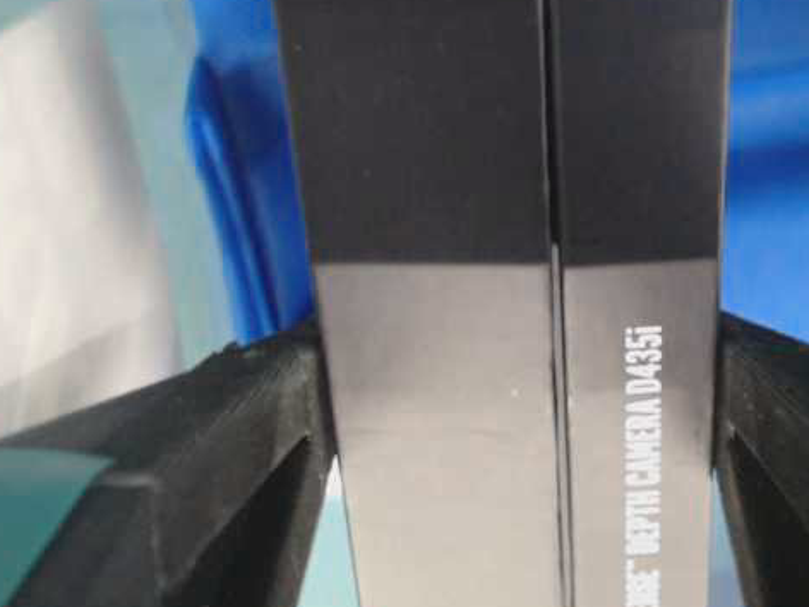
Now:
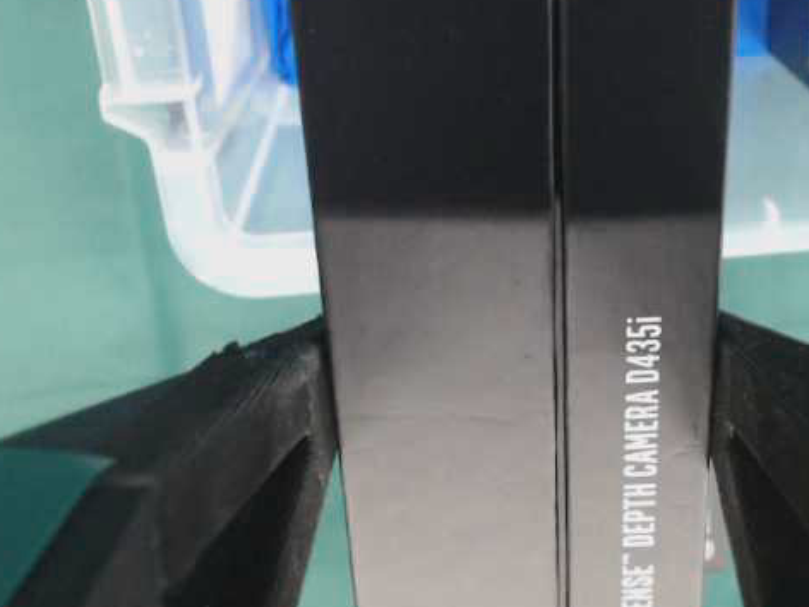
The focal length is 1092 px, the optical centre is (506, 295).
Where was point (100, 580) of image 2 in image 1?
on the gripper
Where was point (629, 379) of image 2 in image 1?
moved
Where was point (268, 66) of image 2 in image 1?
hidden
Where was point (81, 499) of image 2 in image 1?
on the gripper
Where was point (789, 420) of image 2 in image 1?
on the gripper
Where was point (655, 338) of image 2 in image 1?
moved
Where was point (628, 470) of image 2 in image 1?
moved
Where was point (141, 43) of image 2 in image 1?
out of view
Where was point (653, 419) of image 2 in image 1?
moved
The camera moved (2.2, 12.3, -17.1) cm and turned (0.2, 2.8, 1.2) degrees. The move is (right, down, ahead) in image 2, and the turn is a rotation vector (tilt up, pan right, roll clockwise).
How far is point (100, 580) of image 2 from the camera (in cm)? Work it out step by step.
Same point in image 1: it moves with the camera, so can't triangulate
Depth ≈ 9.0 cm
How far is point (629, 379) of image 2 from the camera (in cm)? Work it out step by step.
Same point in image 1: it moved, so can't triangulate
Depth ≈ 15.2 cm
